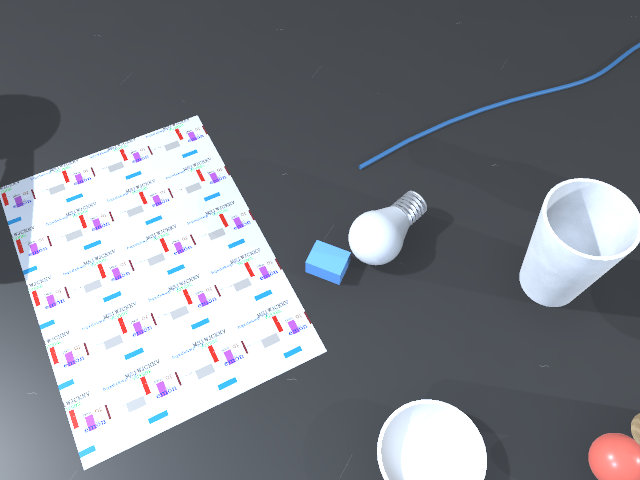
1. Estimate depth: the bowl at (431, 444). [centimetres] Return JSON.
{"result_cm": 48.6}
2. What depth does the camera see the spot at (133, 302) at? [centimetres] Return JSON.
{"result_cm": 55.2}
3. What's the distance to the spot at (623, 399) from the camera position? [centimetres] Return JSON.
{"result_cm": 50.9}
4. What distance is the bulb at (385, 229) from the camera at? [centimetres] Return JSON.
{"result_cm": 53.6}
5. What's the depth of the spot at (193, 324) in this frame? [centimetres] Return JSON.
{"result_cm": 54.1}
6. How much extra distance from the camera does the spot at (289, 102) have compared with the spot at (585, 204)? [centimetres] Return JSON.
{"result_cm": 16.3}
7. For this image, determine the depth of the cup at (584, 229). [centimetres] Return JSON.
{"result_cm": 53.0}
